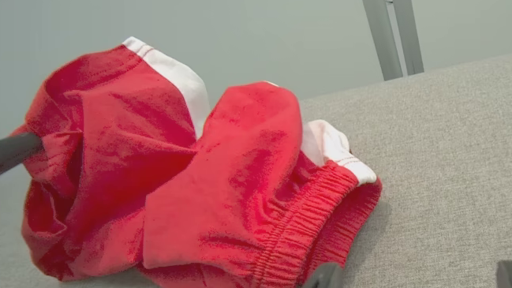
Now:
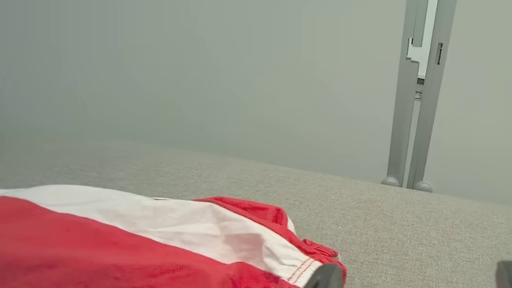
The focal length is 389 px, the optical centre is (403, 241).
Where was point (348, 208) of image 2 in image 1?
[338, 117]
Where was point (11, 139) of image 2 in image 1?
[11, 185]
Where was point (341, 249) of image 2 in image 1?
[341, 157]
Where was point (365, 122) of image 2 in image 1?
[340, 33]
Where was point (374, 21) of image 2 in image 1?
out of view
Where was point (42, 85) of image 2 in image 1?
hidden
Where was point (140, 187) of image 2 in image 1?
hidden
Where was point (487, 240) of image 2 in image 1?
[502, 89]
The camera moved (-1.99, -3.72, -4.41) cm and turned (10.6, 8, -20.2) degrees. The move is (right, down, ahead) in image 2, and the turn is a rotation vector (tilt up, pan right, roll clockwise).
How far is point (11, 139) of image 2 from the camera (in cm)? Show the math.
In image 1: (11, 185)
Lens distortion: too large to triangulate
Estimated depth ≈ 44.4 cm
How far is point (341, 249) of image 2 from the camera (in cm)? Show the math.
In image 1: (341, 157)
Lens distortion: small
Corrected for the turn = (341, 157) rotated by (-10.6, -8, 20.2) degrees = (308, 202)
Disparity in y = 202 - 249 = -47 px
Pixels from centre = 202 - 241 = -39 px
Depth = (focal length * move down - pixels from centre * move ahead) / disparity = (389 * (-3.72) - (-39) * (-4.41)) / (-47) = (-1447.08 - 171.99) / (-47) = -1619.07 / (-47) = 34.4 cm
